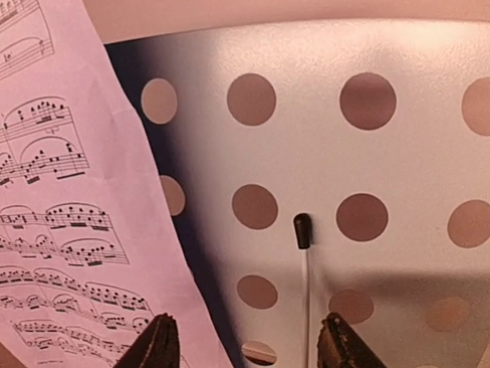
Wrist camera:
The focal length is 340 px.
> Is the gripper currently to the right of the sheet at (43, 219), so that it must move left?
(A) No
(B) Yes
(B)
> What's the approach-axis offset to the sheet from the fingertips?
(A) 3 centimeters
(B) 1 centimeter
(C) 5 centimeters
(C)
